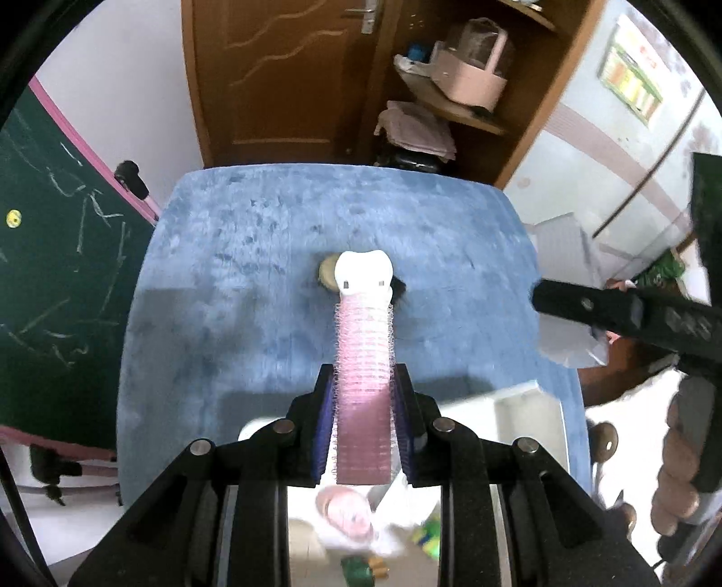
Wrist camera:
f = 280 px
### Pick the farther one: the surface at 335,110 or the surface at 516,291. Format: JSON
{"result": "surface at 335,110"}

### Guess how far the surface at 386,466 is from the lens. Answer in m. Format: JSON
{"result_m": 0.094}

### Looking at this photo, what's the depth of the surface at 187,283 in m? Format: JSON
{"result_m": 0.307}

